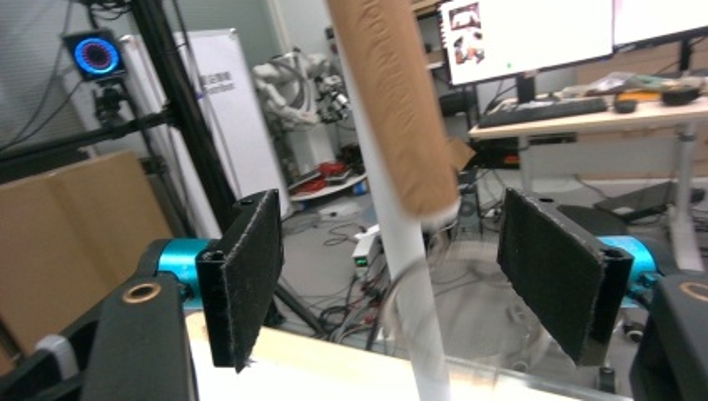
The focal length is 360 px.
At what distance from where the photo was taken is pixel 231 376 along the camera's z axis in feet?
1.652

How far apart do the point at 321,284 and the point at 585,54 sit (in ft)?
4.790

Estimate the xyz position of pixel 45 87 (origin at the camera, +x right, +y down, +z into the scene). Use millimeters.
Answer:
(-1818, -664, 2129)

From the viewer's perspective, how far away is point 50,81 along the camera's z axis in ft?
7.002

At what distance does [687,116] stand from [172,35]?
1555mm

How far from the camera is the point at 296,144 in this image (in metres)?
2.927

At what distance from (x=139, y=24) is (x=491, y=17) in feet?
3.989

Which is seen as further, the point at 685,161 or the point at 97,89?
the point at 685,161

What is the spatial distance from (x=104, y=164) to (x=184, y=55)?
2.712ft

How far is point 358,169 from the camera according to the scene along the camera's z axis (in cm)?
298.9

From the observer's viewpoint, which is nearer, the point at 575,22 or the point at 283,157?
the point at 575,22

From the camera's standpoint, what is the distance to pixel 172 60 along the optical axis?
1.176 meters

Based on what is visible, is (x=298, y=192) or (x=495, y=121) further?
(x=298, y=192)

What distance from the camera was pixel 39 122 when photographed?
207.2 cm

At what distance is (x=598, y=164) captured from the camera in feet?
5.082

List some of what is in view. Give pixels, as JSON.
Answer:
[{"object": "hanging brown cylinder", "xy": [393, 101]}]

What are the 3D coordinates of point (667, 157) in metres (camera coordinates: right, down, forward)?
(1.256, -0.169, 1.443)

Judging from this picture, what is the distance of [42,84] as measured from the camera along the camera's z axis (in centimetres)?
211.7
